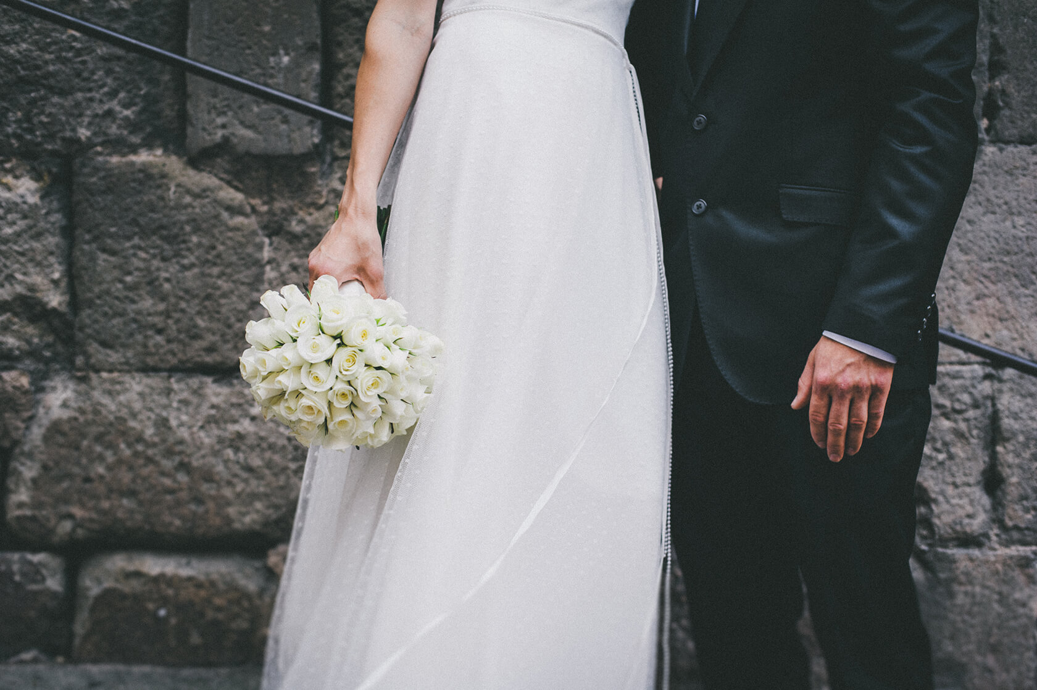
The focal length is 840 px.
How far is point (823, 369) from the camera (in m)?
1.226
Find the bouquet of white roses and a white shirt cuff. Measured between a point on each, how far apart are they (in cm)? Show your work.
Bouquet of white roses: pixel (339, 364), depth ≈ 116.1 cm
White shirt cuff: pixel (861, 347), depth ≈ 120.0 cm
Gap in the image plane ≈ 73.4 cm
Depth gap = 120.0 − 116.1 = 3.9 cm
Total distance = √(gap in the image plane² + depth gap²) = √(73.4² + 3.9²) = 73.5 cm
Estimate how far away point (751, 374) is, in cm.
135.7
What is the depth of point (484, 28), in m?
1.384
